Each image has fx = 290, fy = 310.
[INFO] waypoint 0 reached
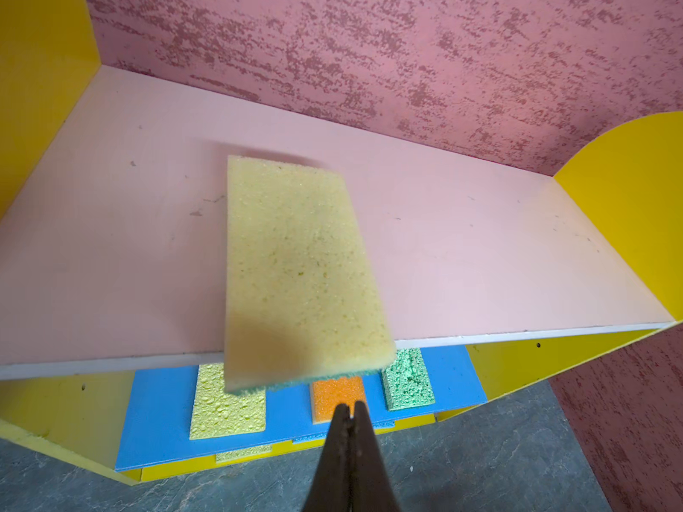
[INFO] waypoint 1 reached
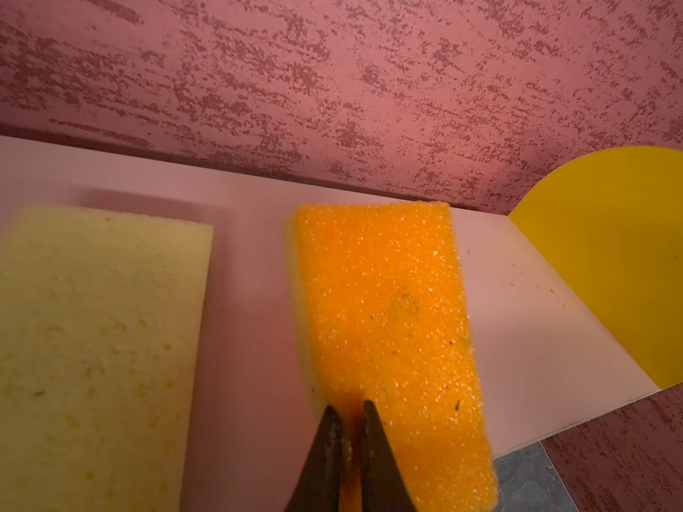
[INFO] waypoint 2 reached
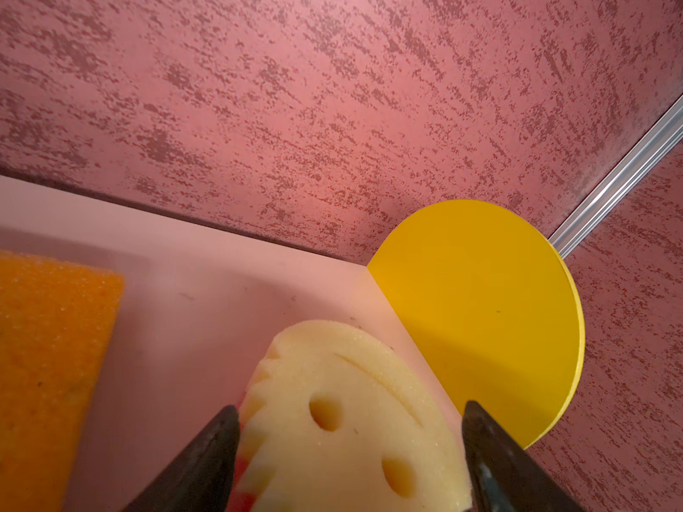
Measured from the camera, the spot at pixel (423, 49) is 251 millimetres away.
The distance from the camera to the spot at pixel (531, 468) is 66 millimetres.
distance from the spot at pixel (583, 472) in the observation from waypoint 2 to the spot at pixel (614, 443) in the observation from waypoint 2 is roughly 68 millimetres
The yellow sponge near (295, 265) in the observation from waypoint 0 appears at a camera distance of 133 millimetres.
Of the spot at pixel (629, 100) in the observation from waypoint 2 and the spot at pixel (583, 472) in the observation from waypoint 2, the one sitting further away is the spot at pixel (583, 472) in the observation from waypoint 2.
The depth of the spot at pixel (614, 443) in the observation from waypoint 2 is 445 millimetres.
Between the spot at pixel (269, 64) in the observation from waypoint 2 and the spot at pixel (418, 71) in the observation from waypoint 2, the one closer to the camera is the spot at pixel (269, 64) in the observation from waypoint 2.
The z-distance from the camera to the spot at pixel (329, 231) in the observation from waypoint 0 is 152 millimetres.
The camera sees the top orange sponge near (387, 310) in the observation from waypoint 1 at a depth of 102 millimetres.
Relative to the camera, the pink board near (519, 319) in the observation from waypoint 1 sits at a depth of 220 millimetres.
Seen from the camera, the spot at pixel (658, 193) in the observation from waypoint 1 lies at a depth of 227 millimetres.
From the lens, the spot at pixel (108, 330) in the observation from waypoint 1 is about 100 millimetres away.
